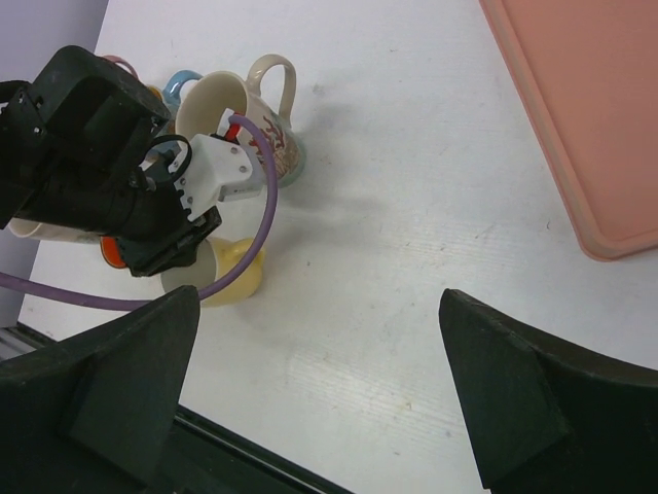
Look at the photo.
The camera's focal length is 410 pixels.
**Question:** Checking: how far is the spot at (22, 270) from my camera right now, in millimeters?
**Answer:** 725 mm

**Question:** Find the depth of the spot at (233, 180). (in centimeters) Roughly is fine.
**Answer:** 32 cm

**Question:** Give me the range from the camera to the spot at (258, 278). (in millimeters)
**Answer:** 484 mm

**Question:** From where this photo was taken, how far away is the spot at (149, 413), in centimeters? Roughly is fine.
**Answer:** 11 cm

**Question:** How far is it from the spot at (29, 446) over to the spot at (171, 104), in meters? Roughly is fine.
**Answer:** 0.47 m

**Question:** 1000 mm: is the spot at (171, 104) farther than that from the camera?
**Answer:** no

